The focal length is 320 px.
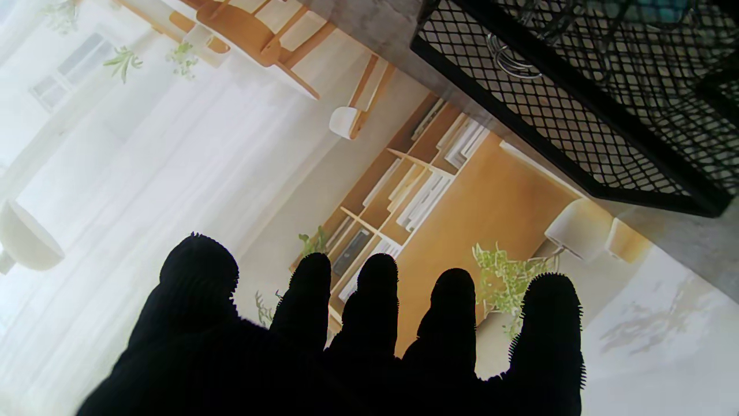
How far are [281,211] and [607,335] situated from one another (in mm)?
490

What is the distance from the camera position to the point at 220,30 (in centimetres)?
50.1

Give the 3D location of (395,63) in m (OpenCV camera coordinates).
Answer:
(0.050, -0.221, 0.467)

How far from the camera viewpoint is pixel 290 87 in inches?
19.09

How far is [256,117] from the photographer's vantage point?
48.0 cm

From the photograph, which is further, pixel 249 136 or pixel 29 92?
pixel 29 92

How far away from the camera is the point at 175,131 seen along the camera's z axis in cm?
48.2

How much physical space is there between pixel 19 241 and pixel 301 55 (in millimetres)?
521

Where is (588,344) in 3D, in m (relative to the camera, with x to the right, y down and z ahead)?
(0.318, 0.184, 0.438)

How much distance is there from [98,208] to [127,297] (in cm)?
14.2

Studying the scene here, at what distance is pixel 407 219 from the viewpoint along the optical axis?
17.90 inches

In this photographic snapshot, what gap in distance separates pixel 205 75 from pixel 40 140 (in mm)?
290

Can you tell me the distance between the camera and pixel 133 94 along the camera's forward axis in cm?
49.7

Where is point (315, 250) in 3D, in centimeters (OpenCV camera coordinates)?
(-6.6, 5.5, 45.5)

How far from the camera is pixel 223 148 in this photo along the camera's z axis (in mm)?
475

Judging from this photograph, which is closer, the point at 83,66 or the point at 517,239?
the point at 517,239

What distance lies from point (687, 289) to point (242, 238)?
622 mm

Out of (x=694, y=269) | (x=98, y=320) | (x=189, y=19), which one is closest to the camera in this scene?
(x=694, y=269)

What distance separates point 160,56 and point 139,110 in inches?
3.81

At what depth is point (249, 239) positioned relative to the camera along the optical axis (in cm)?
45.8

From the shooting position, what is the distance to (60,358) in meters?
0.459

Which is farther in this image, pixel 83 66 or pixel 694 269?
pixel 83 66

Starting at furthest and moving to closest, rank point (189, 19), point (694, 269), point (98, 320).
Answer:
1. point (189, 19)
2. point (98, 320)
3. point (694, 269)
